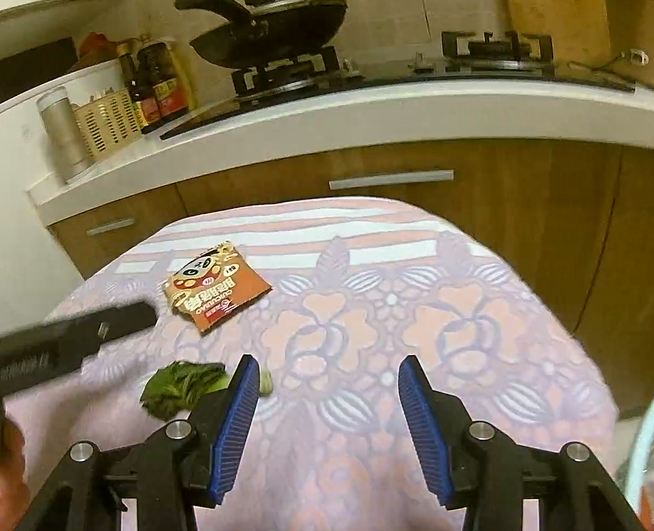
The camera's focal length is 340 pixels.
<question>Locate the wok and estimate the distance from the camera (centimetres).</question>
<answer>[272, 34], 46.0 cm</answer>
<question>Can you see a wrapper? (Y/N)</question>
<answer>Y</answer>
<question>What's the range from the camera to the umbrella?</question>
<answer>not in this picture</answer>
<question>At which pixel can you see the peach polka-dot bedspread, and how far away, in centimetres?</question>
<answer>no peach polka-dot bedspread visible</answer>
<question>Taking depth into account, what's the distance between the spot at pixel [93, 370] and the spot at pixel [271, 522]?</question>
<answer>22.3 cm</answer>
